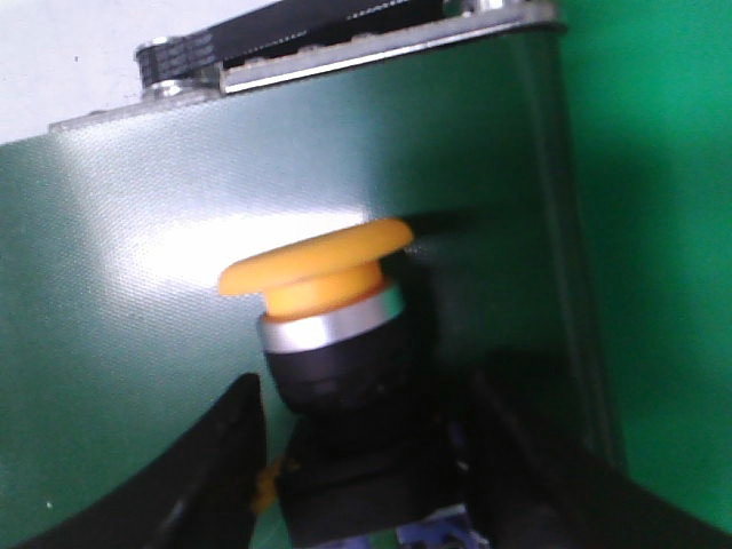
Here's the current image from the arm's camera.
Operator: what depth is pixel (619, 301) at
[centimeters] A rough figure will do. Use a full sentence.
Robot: The estimated depth of pixel (619, 301) from the camera is 19 centimeters.
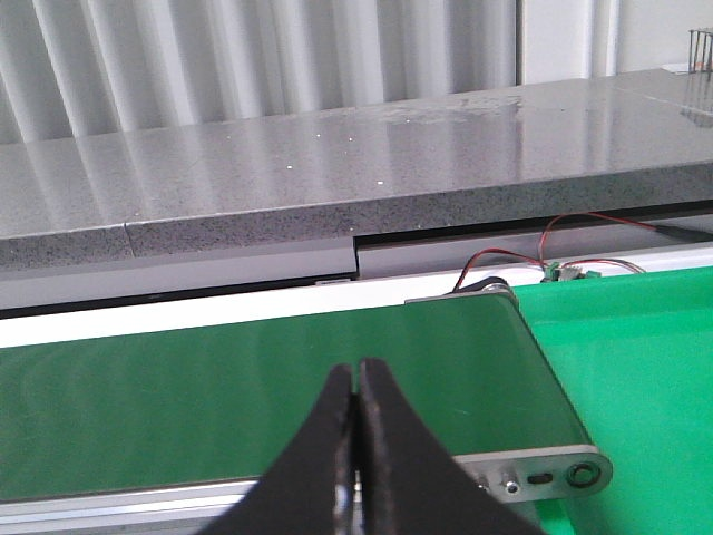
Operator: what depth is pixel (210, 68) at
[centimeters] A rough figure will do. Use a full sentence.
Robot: The estimated depth of pixel (210, 68) from the camera is 110 centimeters.
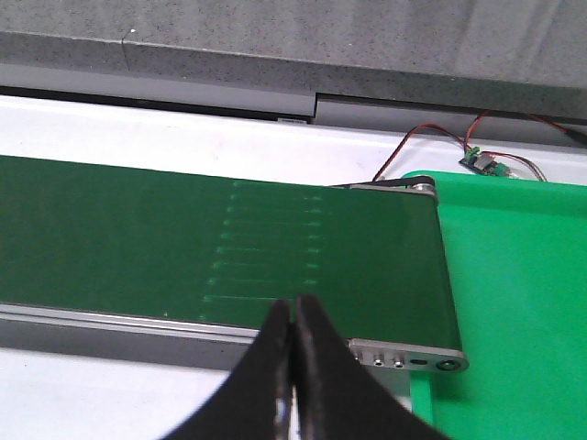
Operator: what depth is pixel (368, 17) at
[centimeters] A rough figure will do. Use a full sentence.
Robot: The estimated depth of pixel (368, 17) from the camera is 59 centimeters.
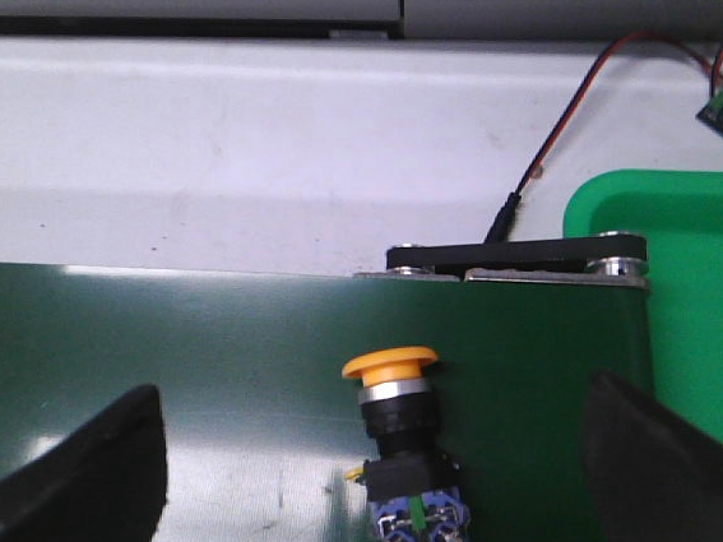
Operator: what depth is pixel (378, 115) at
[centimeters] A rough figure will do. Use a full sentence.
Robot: The estimated depth of pixel (378, 115) from the camera is 39 centimeters.
